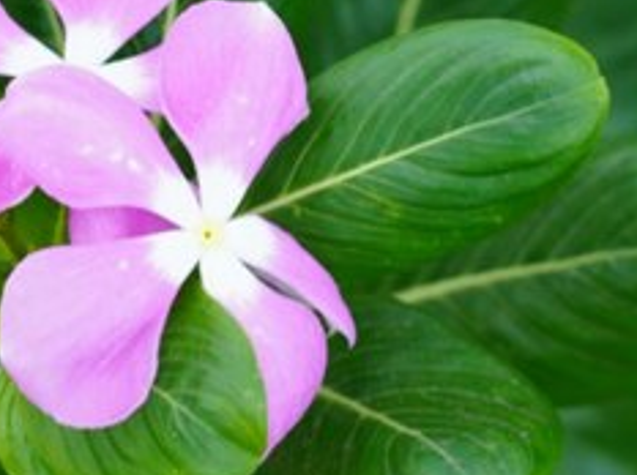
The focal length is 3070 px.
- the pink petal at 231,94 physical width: 0.014 metres.
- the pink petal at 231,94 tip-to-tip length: 0.021 metres.
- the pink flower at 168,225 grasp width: 0.041 metres.
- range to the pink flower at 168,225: 0.293 metres.
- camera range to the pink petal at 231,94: 0.292 metres.
